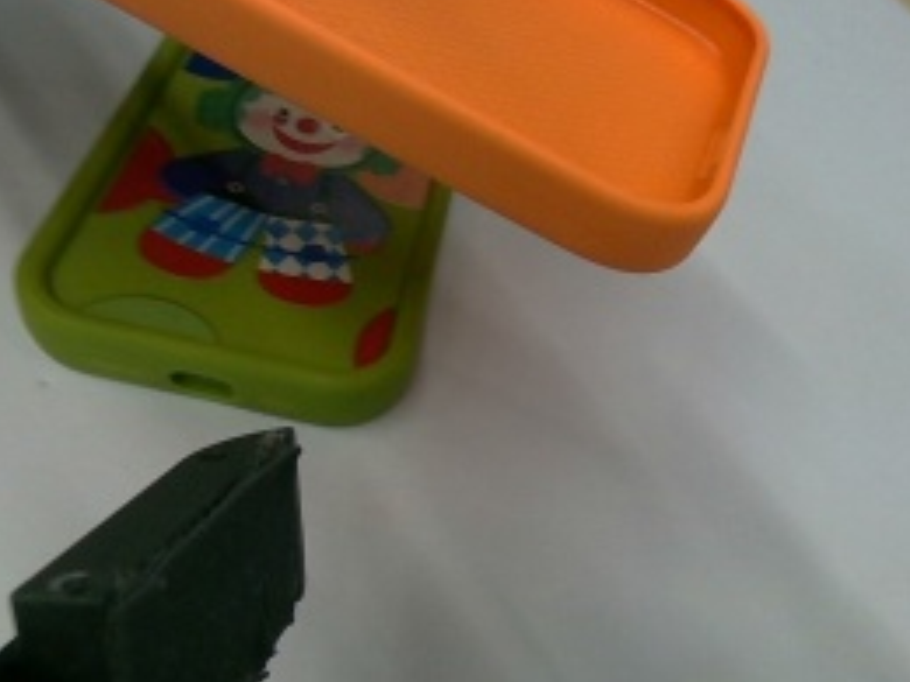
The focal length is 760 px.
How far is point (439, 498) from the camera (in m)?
0.153
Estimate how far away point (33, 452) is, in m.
0.136
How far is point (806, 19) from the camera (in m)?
0.302
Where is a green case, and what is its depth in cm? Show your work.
Location: (225, 271)
Opposite edges: (74, 179), (417, 355)
Apparent size = sqrt((417 - 74)**2 + (355 - 179)**2) = 386 px
Actual size ~ 7.8 cm
Distance from the camera = focal length * actual size / apparent size = 760 * 7.8 / 386 = 15.4 cm
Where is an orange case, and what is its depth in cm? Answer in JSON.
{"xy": [561, 96], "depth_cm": 11.8}
